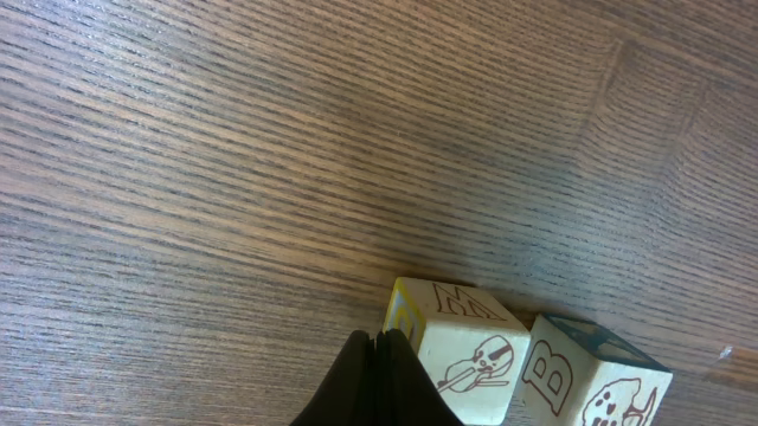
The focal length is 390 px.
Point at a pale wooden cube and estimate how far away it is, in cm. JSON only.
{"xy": [467, 336], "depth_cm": 10.1}
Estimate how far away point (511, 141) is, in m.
0.119
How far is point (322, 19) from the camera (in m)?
0.101
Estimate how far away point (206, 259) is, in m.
0.109
